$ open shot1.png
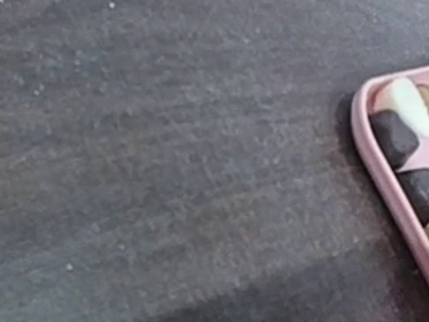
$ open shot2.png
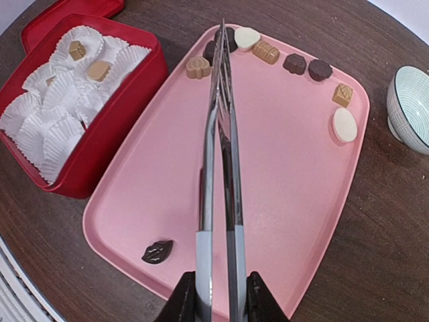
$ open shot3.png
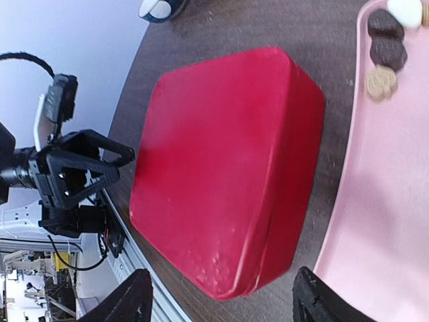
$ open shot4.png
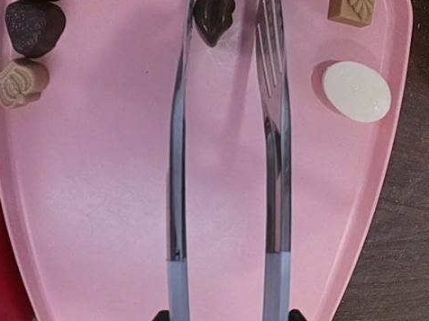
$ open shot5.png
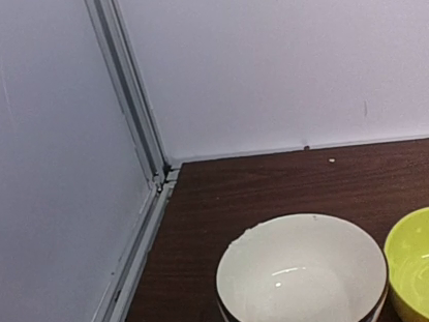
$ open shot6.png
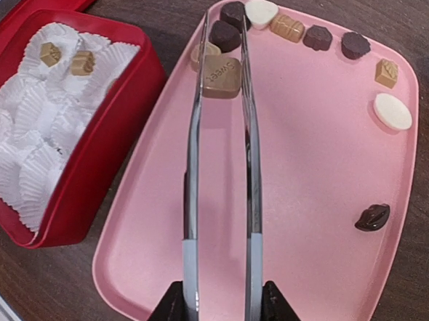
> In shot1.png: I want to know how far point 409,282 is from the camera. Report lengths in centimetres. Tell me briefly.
23.1 cm.
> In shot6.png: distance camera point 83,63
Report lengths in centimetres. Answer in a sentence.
Its depth is about 20.1 cm.
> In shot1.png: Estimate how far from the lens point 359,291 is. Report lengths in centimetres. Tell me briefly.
20.9 cm, roughly.
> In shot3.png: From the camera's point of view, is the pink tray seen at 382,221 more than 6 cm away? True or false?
true
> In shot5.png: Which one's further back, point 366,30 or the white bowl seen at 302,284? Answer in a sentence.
Point 366,30 lies farther out.
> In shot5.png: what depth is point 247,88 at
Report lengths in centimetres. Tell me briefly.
46.2 cm, roughly.
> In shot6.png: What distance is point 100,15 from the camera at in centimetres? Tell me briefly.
24.5 cm, roughly.
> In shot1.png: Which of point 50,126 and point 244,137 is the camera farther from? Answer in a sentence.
The more distant is point 244,137.
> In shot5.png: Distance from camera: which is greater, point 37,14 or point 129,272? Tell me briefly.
Point 129,272.
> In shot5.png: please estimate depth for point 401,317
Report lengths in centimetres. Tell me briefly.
About 20.5 cm from the camera.
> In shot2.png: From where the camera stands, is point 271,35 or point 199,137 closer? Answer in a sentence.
Point 199,137 is nearer the lens.
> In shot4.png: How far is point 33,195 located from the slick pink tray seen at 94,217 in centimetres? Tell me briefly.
About 4.1 cm.
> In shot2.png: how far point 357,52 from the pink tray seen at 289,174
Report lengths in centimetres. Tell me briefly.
Roughly 22.8 cm.
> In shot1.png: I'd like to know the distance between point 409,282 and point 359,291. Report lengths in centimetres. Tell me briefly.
Roughly 3.7 cm.
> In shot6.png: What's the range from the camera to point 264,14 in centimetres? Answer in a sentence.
Its depth is about 19.9 cm.
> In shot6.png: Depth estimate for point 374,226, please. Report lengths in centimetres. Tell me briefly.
Looks like 15.6 cm.
